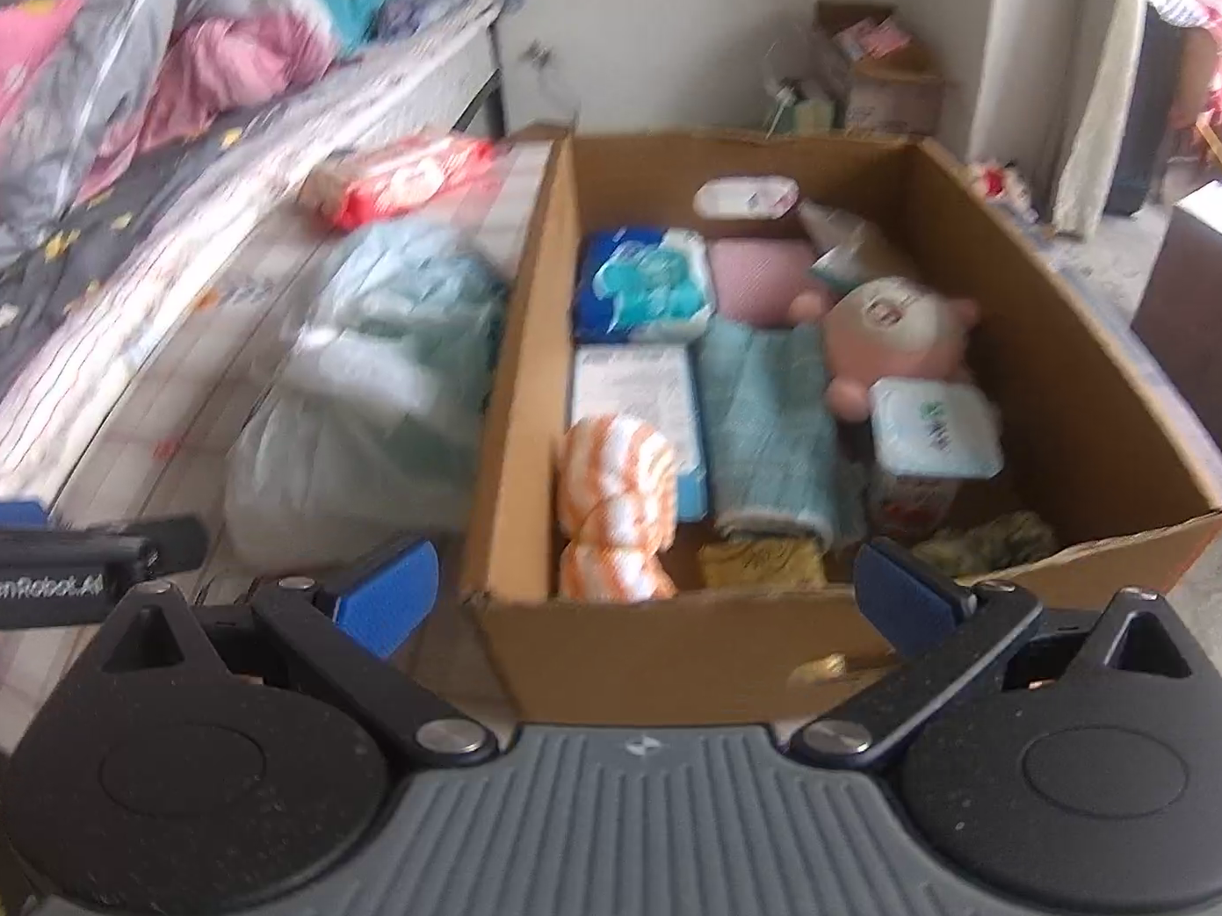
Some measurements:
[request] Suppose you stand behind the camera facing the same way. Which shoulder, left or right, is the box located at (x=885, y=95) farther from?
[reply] left
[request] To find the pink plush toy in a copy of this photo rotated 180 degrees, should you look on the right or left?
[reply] left
